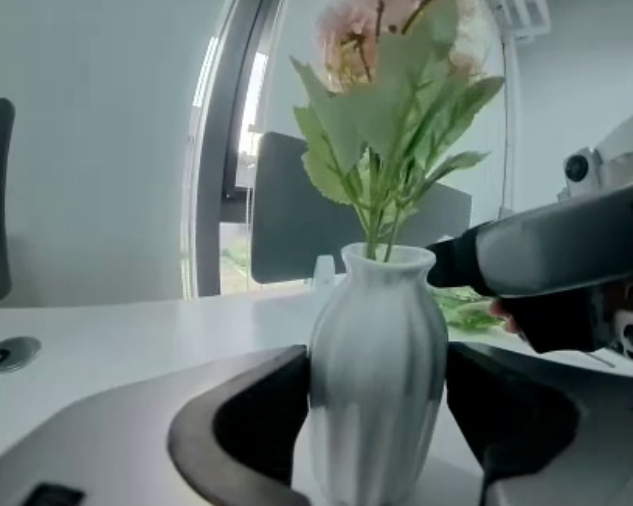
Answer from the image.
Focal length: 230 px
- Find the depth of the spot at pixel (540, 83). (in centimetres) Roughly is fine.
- The spot at pixel (540, 83) appears at a camera distance of 114 centimetres.
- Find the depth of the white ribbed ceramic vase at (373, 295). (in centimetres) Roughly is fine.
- The white ribbed ceramic vase at (373, 295) appears at a camera distance of 9 centimetres.
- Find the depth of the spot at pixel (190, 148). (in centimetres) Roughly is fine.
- The spot at pixel (190, 148) appears at a camera distance of 48 centimetres.
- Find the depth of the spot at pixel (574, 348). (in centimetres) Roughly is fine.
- The spot at pixel (574, 348) appears at a camera distance of 8 centimetres.
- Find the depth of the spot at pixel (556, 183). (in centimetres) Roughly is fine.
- The spot at pixel (556, 183) appears at a camera distance of 123 centimetres.
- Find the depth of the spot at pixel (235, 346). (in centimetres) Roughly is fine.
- The spot at pixel (235, 346) appears at a camera distance of 24 centimetres.
